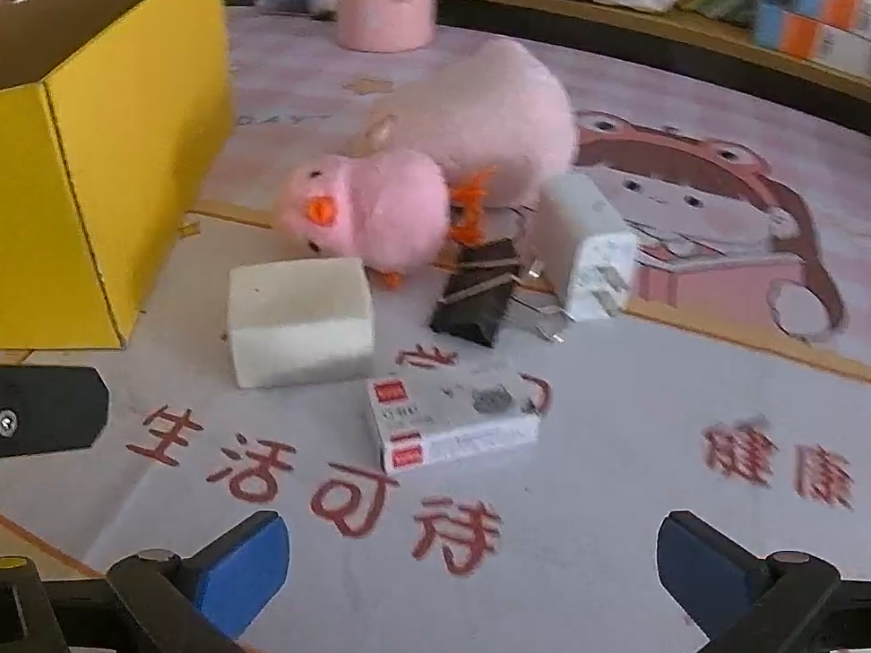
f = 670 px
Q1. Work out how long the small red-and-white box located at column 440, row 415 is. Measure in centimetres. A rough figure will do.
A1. around 6 cm

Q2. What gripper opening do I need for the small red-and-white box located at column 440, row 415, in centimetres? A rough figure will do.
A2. around 3 cm

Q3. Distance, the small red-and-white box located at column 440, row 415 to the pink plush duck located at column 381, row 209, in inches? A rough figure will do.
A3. around 4 in

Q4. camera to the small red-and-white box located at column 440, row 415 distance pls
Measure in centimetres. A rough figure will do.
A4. around 22 cm

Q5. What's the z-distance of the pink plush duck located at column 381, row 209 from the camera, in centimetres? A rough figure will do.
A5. around 26 cm

